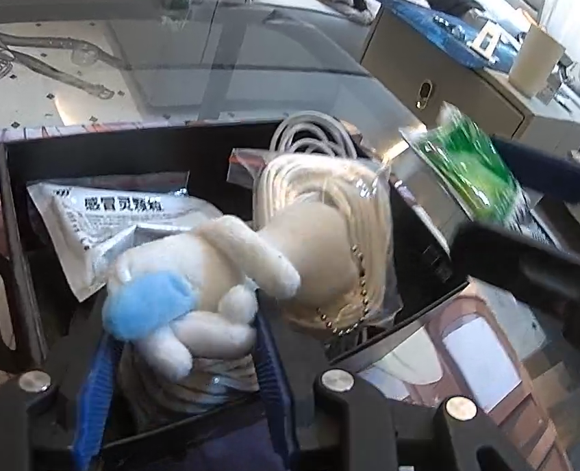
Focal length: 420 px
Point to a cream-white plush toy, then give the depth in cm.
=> [211, 279], 11.6 centimetres
